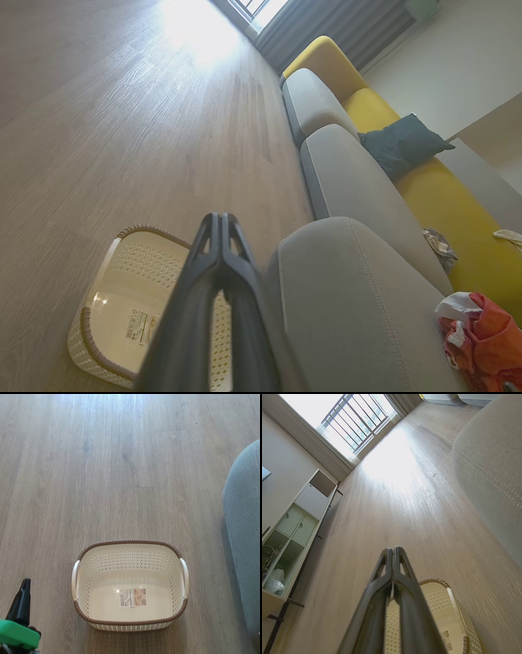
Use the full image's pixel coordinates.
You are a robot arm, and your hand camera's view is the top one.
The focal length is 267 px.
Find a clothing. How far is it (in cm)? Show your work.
Position in the image: (489, 345)
Endpoints: (454, 369), (515, 322)
Size in pixels = √((515 − 454)² + (369 − 322)²) = 77 px
Physical size ≈ 14.2 cm
Depth = focal length × physical size ÷ size in pixels = 267 × 14.2 ÷ 77 = 49.2 cm
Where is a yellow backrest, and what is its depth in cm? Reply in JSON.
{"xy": [453, 219], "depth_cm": 130.8}
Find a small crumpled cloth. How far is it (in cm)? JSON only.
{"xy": [438, 245], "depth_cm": 114.1}
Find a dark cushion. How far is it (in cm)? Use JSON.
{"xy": [402, 145], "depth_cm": 164.4}
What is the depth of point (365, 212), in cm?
113.1
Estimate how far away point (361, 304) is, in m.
0.525
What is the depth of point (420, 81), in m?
2.298
